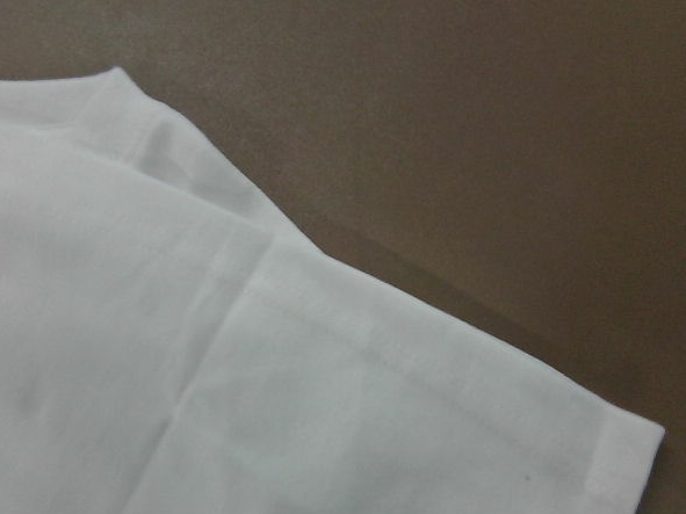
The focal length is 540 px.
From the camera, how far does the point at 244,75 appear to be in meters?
0.188

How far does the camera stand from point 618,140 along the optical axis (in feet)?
0.561

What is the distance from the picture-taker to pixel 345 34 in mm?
186

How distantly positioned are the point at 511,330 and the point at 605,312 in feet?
0.094

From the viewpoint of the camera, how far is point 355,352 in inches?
6.45

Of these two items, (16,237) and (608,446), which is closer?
(608,446)

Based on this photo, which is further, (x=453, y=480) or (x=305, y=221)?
(x=305, y=221)

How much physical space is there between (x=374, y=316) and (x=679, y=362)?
9.1 centimetres

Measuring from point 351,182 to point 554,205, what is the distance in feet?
0.214

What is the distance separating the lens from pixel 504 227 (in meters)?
0.170

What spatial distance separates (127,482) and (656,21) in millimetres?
225

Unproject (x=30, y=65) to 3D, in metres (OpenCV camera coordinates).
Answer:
(-0.114, -0.070, 0.196)

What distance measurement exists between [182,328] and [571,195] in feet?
0.427

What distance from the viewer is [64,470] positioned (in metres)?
0.169

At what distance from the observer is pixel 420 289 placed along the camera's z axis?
170 millimetres

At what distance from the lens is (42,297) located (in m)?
0.178

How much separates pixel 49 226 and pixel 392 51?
130 millimetres

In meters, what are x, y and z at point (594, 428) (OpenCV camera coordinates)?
(0.073, 0.050, 0.155)

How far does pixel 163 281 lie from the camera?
172 mm

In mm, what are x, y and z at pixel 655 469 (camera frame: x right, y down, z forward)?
(90, 61, 154)
